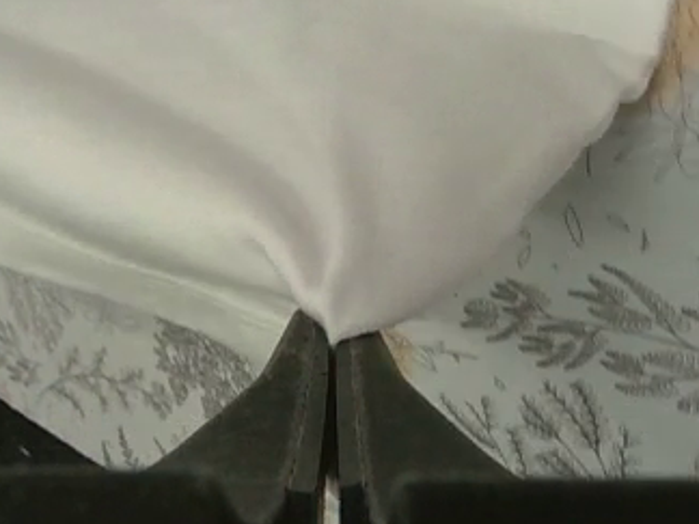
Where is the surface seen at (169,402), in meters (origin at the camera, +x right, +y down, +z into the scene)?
(-0.083, 0.064, 0.392)

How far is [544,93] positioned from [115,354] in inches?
10.80

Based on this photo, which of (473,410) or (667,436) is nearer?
(667,436)

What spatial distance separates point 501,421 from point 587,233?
68mm

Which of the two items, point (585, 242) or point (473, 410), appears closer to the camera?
point (585, 242)

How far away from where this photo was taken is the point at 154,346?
1.286 ft

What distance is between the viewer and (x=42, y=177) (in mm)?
198

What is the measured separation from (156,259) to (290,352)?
83 mm

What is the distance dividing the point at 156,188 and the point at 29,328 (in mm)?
325

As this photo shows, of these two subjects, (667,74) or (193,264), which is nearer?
(193,264)

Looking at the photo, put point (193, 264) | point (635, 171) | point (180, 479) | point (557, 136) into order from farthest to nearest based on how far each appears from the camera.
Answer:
point (635, 171) → point (557, 136) → point (193, 264) → point (180, 479)

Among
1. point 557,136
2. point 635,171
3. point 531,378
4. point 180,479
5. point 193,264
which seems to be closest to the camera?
point 180,479

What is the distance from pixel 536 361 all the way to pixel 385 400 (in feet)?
0.561

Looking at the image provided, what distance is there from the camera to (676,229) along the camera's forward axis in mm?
228

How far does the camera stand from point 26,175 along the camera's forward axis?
0.659 ft

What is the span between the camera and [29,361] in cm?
47.8

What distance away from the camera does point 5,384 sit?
1.647ft

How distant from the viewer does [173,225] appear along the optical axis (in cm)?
17.9

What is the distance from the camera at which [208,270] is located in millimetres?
180

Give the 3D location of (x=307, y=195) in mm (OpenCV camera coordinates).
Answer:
(-8, -13, 168)

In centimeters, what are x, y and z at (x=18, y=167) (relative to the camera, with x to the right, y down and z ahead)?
(-8.0, -2.3, 20.2)

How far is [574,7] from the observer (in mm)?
229

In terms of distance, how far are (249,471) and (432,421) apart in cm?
2.4
